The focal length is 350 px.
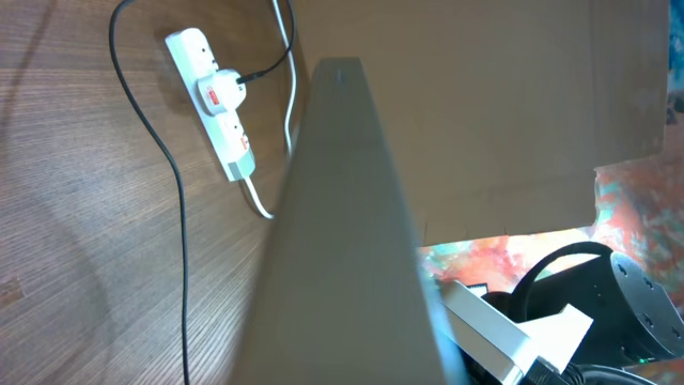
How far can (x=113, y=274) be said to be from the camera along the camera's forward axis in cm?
30.9

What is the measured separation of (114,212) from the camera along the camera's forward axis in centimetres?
31.9

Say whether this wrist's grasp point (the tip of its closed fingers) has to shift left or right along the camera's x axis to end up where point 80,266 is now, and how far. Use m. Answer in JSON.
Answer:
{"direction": "left", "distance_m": 0.214}

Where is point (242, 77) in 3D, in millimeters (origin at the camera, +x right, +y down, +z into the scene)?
(-131, -150, 449)

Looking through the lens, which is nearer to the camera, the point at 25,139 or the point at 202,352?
the point at 25,139

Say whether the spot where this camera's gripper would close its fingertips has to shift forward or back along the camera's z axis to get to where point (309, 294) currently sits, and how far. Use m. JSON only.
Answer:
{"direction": "back", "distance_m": 0.044}

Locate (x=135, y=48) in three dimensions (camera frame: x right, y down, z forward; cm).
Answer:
(-22.3, -15.5, 36.8)

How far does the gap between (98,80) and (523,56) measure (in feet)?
2.63

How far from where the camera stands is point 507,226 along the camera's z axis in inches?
35.29

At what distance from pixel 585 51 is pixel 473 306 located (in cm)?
85.3

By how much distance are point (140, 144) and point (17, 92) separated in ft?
0.35

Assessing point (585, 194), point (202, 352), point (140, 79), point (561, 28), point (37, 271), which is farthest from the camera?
point (585, 194)

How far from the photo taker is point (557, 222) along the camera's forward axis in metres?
0.88

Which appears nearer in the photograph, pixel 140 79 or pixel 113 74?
pixel 113 74

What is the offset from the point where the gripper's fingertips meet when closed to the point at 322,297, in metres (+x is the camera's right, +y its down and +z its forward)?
(-0.002, -0.018, -0.044)

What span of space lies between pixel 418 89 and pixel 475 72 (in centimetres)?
13.2

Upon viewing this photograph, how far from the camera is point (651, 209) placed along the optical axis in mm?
2141

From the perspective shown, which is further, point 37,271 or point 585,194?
point 585,194

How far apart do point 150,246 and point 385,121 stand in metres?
0.64

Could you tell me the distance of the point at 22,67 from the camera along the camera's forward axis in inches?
10.40

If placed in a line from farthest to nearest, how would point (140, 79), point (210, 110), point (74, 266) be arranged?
1. point (210, 110)
2. point (140, 79)
3. point (74, 266)

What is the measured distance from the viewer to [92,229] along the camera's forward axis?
0.971 ft

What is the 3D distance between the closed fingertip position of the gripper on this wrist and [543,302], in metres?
0.16

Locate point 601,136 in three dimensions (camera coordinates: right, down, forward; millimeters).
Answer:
(599, -132, 794)

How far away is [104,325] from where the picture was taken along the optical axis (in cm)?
29.4

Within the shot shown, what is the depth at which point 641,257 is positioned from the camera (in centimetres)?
222.2

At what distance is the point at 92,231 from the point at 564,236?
2604 mm
